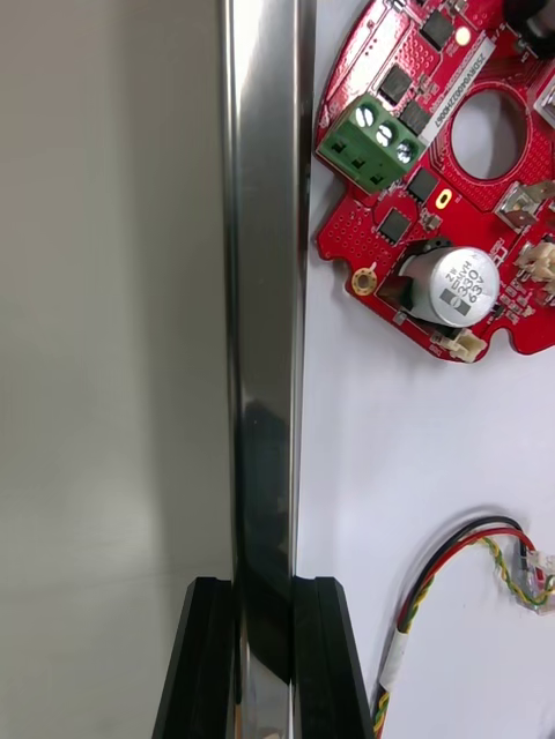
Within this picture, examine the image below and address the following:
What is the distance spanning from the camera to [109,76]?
8.8cm

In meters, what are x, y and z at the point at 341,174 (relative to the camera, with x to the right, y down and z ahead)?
(0.017, -0.044, 0.104)

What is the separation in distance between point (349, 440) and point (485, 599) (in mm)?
97

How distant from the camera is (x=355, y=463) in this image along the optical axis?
0.431 ft

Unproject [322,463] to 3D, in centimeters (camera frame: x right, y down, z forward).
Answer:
(1.5, 2.6, 12.8)

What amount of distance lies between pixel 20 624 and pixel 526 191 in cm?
17.2

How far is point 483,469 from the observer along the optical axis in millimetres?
148

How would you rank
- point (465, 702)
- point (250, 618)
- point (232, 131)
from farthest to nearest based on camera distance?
point (465, 702) → point (250, 618) → point (232, 131)

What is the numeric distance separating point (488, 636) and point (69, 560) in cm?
16.0

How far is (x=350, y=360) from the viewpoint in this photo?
121 millimetres

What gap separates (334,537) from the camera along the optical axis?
137 millimetres

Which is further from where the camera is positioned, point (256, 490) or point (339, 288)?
point (339, 288)

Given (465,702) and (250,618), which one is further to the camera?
(465,702)

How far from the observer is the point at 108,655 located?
0.127 meters

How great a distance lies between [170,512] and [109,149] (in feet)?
0.286

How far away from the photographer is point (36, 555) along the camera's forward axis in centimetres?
11.3

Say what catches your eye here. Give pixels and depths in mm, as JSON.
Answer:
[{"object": "circuit board", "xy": [348, 232], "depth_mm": 108}]

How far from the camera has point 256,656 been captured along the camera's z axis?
90 mm
